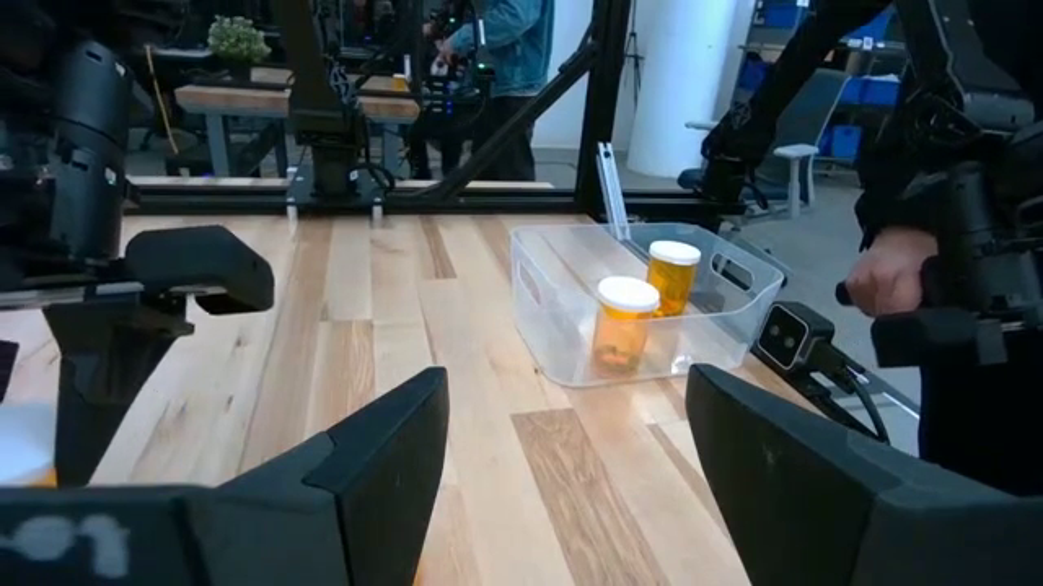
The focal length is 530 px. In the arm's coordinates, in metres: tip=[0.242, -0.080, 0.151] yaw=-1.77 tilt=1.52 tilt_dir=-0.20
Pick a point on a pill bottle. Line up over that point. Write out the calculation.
Pill bottle: at (628, 298)
Spot straight below the gripper: below the picture
Error right in the picture ≈ 0.072 m
Error up in the picture ≈ 0.262 m
Picture right, in the arm's axes = (cos(yaw), sin(yaw)) = (cos(-1.77), sin(-1.77)) = (-0.198, -0.980)
Picture up, in the arm's axes = (-sin(yaw), cos(yaw)) = (0.980, -0.198)
Move = error right × picture right + error up × picture up = 0.072 × (-0.198, -0.980) + 0.262 × (0.980, -0.198) = (0.243, -0.122) m
Target = tip + move = (0.242, -0.080) + (0.243, -0.122) = (0.485, -0.202) m
Distance to move = √(0.243² + (-0.122)²) = 0.272 m
Lined up before moving (within 0.02 m)? 0.272 ≥ 0.02, so no
